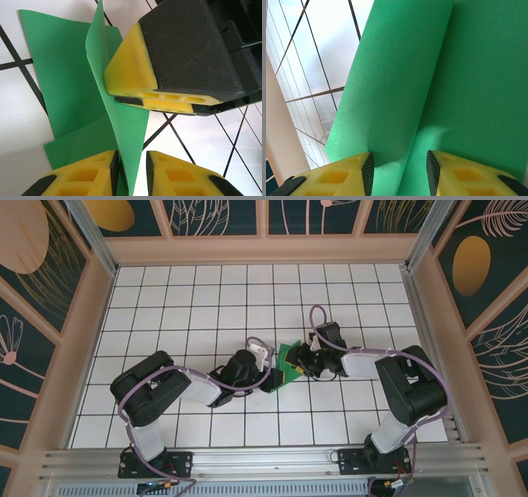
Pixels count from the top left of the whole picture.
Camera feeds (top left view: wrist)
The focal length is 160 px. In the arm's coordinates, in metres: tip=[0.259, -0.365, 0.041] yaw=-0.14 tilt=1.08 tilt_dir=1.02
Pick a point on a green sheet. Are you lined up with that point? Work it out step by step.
Green sheet: pixel (74, 81)
Spot straight below the gripper: (105, 162)
Offset right in the image ≈ -0.033 m
Offset up in the image ≈ 0.057 m
Image right, in the arm's axes = (cos(yaw), sin(yaw)) = (cos(-0.14), sin(-0.14)) = (0.990, -0.140)
Image up, in the arm's axes = (-sin(yaw), cos(yaw)) = (0.140, 0.990)
Move = offset right * image right + offset up * image up = -0.033 * (0.990, -0.140) + 0.057 * (0.140, 0.990) = (-0.025, 0.061) m
Goal = tip + move = (0.259, -0.365) + (-0.025, 0.061) = (0.234, -0.304) m
Distance to move = sqrt((-0.025)^2 + 0.061^2) = 0.066 m
Lined up (within 0.02 m)? 0.066 >= 0.02, so no
